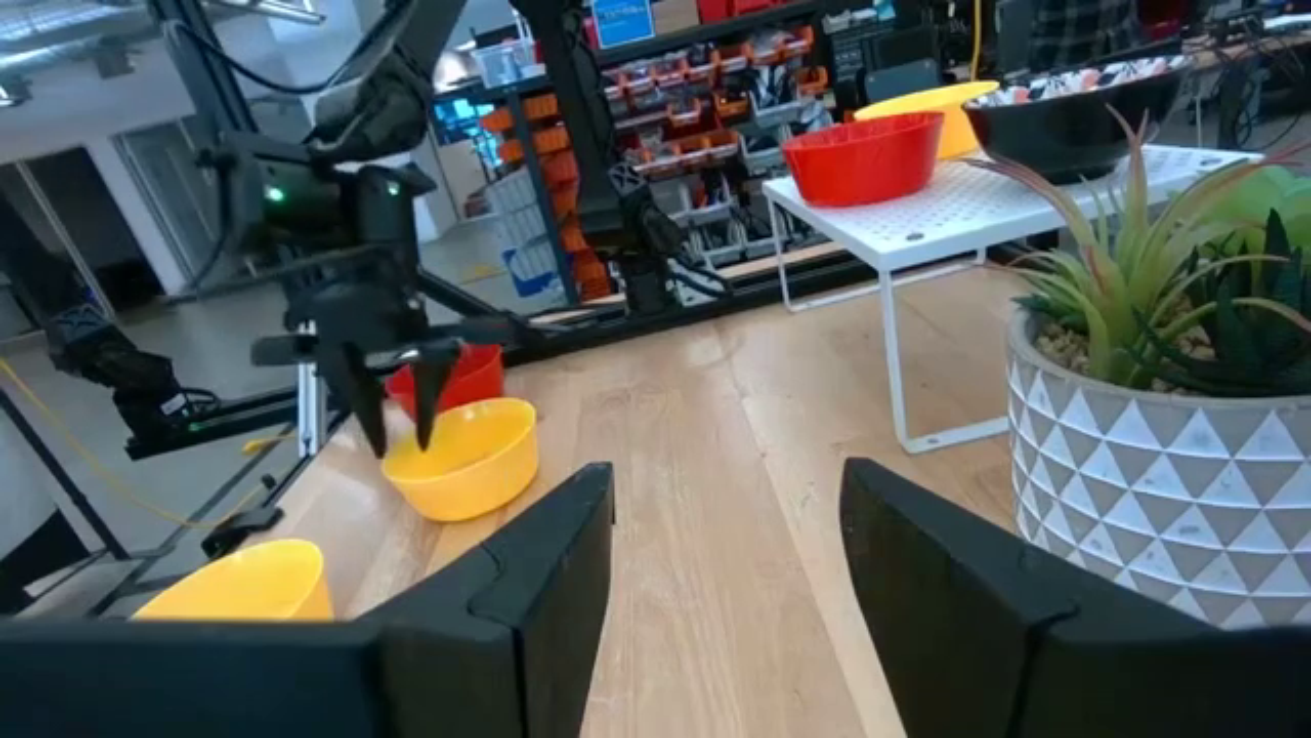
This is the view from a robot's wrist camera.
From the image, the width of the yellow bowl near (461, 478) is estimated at 10.0 centimetres.
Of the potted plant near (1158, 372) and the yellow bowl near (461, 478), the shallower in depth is the potted plant.
